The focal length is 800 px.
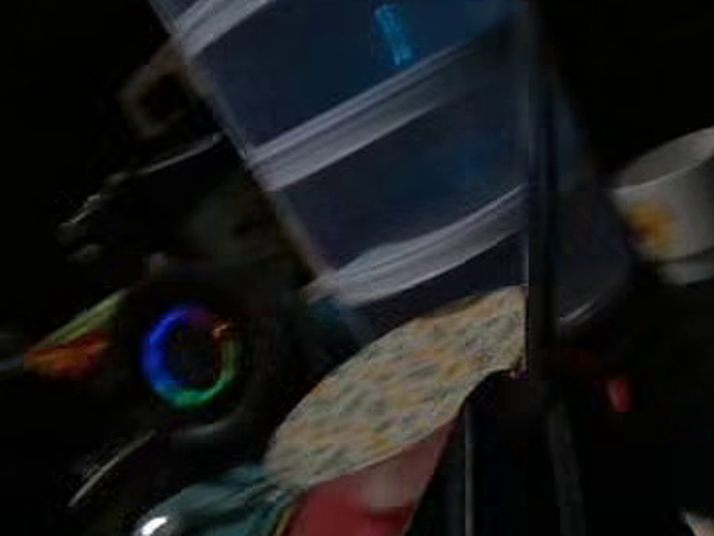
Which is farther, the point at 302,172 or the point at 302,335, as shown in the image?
the point at 302,335

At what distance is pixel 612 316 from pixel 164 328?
14.21 inches

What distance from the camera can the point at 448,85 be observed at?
1.564ft

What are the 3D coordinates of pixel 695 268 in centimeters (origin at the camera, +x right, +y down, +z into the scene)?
(22.1, 0.0, 49.7)

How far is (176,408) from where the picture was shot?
0.68 m

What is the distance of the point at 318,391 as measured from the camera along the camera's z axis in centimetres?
49.5

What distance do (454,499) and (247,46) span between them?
446mm

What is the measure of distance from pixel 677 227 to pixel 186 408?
1.375ft

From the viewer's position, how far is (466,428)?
8.9cm

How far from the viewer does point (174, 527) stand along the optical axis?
1.862 feet

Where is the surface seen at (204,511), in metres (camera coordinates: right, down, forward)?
(-0.104, 0.167, 0.565)

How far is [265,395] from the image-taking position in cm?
65.3

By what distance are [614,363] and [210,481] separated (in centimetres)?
30.8

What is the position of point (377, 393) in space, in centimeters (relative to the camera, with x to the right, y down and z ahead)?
(1.2, 6.9, 44.4)

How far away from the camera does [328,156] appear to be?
1.588 ft

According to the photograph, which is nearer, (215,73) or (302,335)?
(215,73)

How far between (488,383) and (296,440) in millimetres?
368

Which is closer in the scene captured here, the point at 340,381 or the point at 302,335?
the point at 340,381

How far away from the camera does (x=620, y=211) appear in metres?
0.52

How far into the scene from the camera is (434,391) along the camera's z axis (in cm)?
41.1

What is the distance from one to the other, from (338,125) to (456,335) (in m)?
0.14
